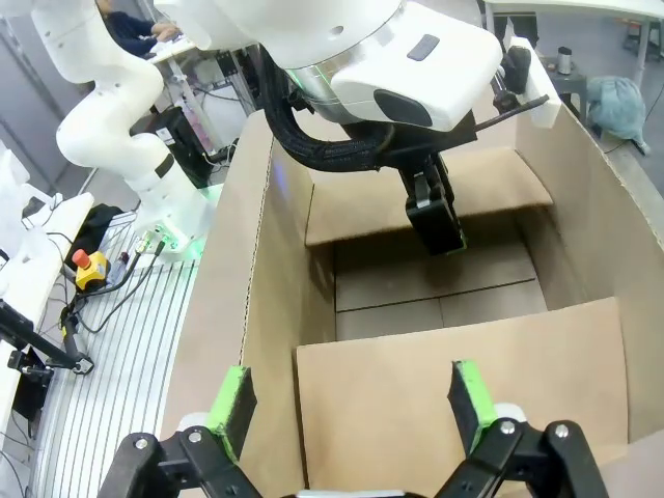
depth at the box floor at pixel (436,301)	488 mm
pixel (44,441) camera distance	655 mm
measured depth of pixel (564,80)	1436 mm
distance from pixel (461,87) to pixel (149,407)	765 mm
